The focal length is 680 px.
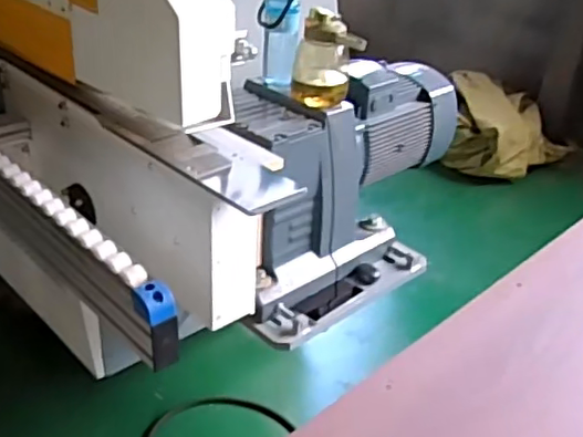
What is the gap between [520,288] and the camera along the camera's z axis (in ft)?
2.935

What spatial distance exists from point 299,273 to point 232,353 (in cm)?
61.2

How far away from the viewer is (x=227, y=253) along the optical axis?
119.0cm

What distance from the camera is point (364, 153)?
1.472 m

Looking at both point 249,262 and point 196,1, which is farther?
point 249,262

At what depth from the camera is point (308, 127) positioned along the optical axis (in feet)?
4.320

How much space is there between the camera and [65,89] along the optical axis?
1416 mm

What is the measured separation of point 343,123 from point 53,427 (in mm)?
1003

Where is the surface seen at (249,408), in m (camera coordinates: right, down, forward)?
(-0.120, 0.543, 1.947)

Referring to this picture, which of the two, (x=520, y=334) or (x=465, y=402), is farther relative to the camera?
(x=520, y=334)

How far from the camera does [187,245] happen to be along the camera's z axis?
3.996ft

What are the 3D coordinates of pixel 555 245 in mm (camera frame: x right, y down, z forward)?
(383, 38, 987)

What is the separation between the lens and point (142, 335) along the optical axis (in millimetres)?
890

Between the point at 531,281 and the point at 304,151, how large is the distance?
21.64 inches

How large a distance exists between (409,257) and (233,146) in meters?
0.524

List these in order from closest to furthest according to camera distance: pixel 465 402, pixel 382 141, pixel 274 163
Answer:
pixel 465 402 < pixel 274 163 < pixel 382 141

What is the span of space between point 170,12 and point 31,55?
1.023 m

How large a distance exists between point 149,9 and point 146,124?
24.0cm

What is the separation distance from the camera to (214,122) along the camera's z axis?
47.63 inches

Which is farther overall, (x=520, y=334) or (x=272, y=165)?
(x=272, y=165)

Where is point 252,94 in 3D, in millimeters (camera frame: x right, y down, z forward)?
(-83, -267, 1473)

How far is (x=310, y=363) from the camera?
2.023 meters

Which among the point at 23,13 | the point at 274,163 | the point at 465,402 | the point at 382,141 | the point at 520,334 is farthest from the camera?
the point at 23,13
